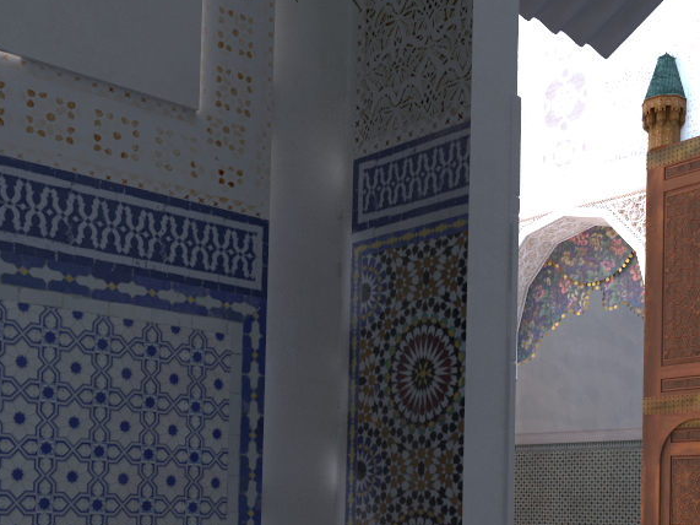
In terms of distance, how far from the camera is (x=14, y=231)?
1125 mm

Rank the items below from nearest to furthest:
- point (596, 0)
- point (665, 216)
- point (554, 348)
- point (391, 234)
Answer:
1. point (391, 234)
2. point (596, 0)
3. point (665, 216)
4. point (554, 348)

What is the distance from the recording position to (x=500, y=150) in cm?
121

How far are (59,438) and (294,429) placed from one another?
1.07 ft

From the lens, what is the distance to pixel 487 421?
1.13 metres

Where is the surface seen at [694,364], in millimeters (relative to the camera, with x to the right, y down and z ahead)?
(1500, 442, 4684)

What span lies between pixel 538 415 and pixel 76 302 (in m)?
7.44

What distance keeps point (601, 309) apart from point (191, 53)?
7.08 meters

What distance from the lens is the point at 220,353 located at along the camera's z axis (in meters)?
1.26

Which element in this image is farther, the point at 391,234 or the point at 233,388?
the point at 391,234

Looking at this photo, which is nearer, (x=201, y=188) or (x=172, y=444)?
(x=172, y=444)

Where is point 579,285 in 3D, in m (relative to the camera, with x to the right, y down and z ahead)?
(1.20, 0.12, 5.73)

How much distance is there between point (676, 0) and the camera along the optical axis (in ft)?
17.3

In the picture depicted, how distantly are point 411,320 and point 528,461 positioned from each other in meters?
7.24

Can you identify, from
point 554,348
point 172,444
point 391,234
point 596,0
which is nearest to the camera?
point 172,444

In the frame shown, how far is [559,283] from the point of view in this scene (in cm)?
584

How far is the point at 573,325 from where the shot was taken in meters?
8.22

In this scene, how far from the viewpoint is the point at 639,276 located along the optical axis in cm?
545

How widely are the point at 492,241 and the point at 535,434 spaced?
735 centimetres

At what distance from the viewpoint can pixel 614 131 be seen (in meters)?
5.39

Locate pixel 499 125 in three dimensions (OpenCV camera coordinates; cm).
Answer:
(16, -14, 121)

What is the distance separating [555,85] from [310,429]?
4.64 metres
